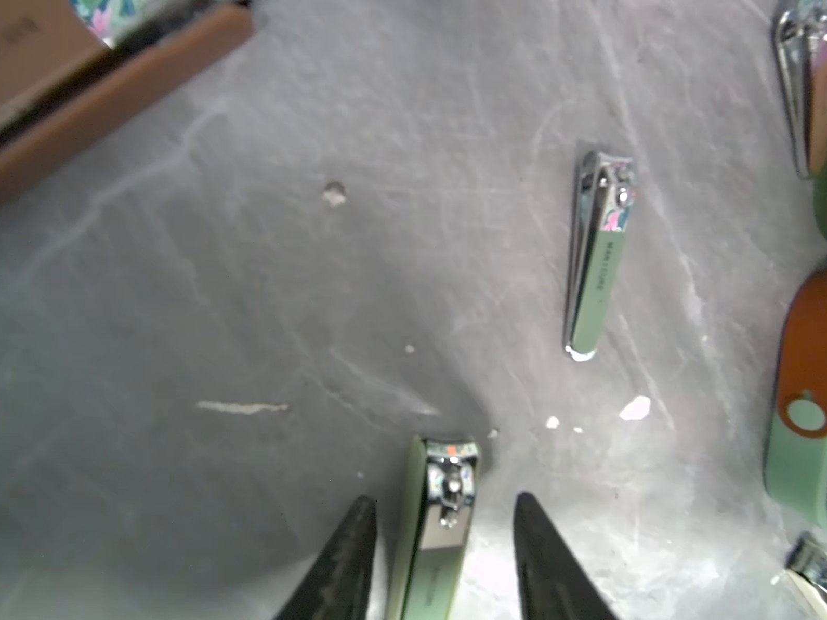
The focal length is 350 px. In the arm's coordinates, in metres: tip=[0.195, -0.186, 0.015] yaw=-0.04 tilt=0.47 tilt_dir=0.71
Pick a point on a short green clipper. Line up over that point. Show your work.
Short green clipper: at (440, 534)
Where the gripper would land: (450, 511)
Error right in the image ≈ -0.004 m
Error up in the image ≈ -0.004 m
Image right, in the arm's axes = (cos(yaw), sin(yaw)) = (cos(-0.04), sin(-0.04)) = (0.999, -0.040)
Image up, in the arm's axes = (-sin(yaw), cos(yaw)) = (0.040, 0.999)
Move = error right × image right + error up × image up = -0.004 × (0.999, -0.040) + (-0.004) × (0.040, 0.999) = (-0.004, -0.004) m
New position = tip + move = (0.195, -0.186) + (-0.004, -0.004) = (0.191, -0.190) m
Distance to move = √((-0.004)² + (-0.004)²) = 0.006 m
Lined up already (within 0.02 m)? 0.006 < 0.02, so yes
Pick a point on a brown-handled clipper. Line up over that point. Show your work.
Brown-handled clipper: at (805, 92)
Where the gripper would land: (450, 511)
Error right in the image ≈ 0.138 m
Error up in the image ≈ 0.119 m
Image right, in the arm's axes = (cos(yaw), sin(yaw)) = (cos(-0.04), sin(-0.04)) = (0.999, -0.040)
Image up, in the arm's axes = (-sin(yaw), cos(yaw)) = (0.040, 0.999)
Move = error right × image right + error up × image up = 0.138 × (0.999, -0.040) + 0.119 × (0.040, 0.999) = (0.143, 0.113) m
New position = tip + move = (0.195, -0.186) + (0.143, 0.113) = (0.338, -0.073) m
Distance to move = √(0.143² + 0.113²) = 0.182 m
Lined up already (within 0.02 m)? 0.182 ≥ 0.02, so no
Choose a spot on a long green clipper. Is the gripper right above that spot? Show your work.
Long green clipper: at (596, 254)
Where the gripper would land: (450, 511)
Error right in the image ≈ 0.047 m
Error up in the image ≈ 0.065 m
Image right, in the arm's axes = (cos(yaw), sin(yaw)) = (cos(-0.04), sin(-0.04)) = (0.999, -0.040)
Image up, in the arm's axes = (-sin(yaw), cos(yaw)) = (0.040, 0.999)
Move = error right × image right + error up × image up = 0.047 × (0.999, -0.040) + 0.065 × (0.040, 0.999) = (0.050, 0.063) m
New position = tip + move = (0.195, -0.186) + (0.050, 0.063) = (0.245, -0.123) m
Distance to move = √(0.050² + 0.063²) = 0.080 m
Lined up (within 0.02 m)? 0.080 ≥ 0.02, so no
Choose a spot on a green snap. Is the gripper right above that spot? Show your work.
Green snap: at (807, 417)
Where the gripper would land: (450, 511)
Error right in the image ≈ 0.151 m
Error up in the image ≈ 0.004 m
Image right, in the arm's axes = (cos(yaw), sin(yaw)) = (cos(-0.04), sin(-0.04)) = (0.999, -0.040)
Image up, in the arm's axes = (-sin(yaw), cos(yaw)) = (0.040, 0.999)
Move = error right × image right + error up × image up = 0.151 × (0.999, -0.040) + 0.004 × (0.040, 0.999) = (0.151, -0.002) m
New position = tip + move = (0.195, -0.186) + (0.151, -0.002) = (0.346, -0.188) m
Distance to move = √(0.151² + (-0.002)²) = 0.151 m
Lined up (within 0.02 m)? 0.151 ≥ 0.02, so no
